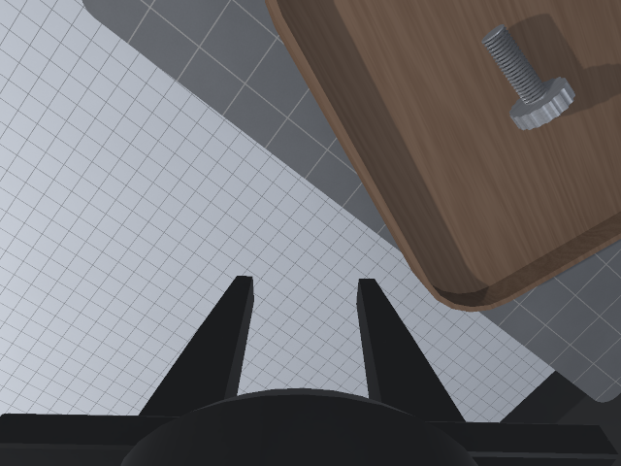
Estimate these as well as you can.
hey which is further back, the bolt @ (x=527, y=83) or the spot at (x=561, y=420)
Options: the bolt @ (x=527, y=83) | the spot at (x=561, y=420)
the spot at (x=561, y=420)
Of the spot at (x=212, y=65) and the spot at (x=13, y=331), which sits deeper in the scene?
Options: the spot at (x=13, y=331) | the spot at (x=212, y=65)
the spot at (x=13, y=331)
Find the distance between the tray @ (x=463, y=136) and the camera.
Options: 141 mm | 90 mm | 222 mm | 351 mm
222 mm
